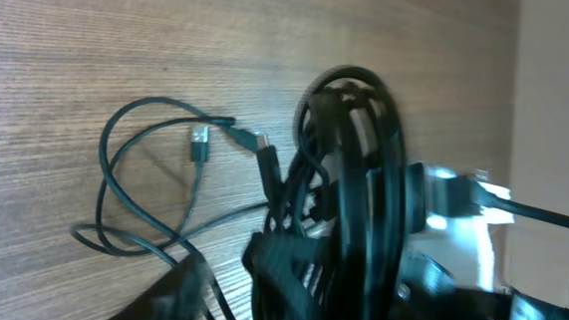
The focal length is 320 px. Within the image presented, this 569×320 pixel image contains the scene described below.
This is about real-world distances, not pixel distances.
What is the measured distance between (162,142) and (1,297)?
13.8cm

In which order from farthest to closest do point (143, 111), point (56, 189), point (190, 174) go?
point (190, 174), point (143, 111), point (56, 189)

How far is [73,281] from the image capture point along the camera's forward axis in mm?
219

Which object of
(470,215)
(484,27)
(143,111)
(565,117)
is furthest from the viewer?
(565,117)

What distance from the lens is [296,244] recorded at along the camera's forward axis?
0.426 feet

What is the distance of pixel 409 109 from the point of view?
43.0 centimetres

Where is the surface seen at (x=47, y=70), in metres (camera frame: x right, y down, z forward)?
(-0.149, -0.056, 0.198)

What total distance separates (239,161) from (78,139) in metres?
0.12

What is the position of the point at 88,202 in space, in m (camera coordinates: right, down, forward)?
(-0.135, 0.030, 0.219)

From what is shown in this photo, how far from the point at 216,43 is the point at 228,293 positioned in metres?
0.22

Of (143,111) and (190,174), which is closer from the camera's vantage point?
(143,111)

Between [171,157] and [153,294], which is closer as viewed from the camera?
[153,294]

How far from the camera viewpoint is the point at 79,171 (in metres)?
0.21

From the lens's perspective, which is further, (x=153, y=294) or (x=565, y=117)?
(x=565, y=117)

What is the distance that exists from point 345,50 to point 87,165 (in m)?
0.27

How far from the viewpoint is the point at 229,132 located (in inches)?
10.93

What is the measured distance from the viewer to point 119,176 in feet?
0.75

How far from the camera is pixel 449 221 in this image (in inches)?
6.78

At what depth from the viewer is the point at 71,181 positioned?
0.695 ft

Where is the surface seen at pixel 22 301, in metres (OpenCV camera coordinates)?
(-0.168, 0.091, 0.203)

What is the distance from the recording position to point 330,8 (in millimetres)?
330

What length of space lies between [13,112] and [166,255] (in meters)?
0.14

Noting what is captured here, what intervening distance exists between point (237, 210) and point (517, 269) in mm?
699
